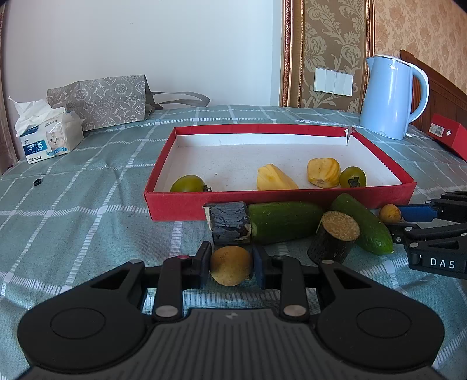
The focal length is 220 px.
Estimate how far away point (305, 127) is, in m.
0.35
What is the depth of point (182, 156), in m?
0.31
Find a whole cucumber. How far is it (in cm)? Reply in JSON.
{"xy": [375, 239], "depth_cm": 15.2}
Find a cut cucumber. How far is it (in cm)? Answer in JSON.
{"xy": [276, 222], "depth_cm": 16.1}
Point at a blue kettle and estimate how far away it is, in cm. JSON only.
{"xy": [386, 115], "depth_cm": 45.4}
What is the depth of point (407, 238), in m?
0.13
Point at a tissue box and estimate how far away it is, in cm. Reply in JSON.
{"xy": [59, 135], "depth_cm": 32.6}
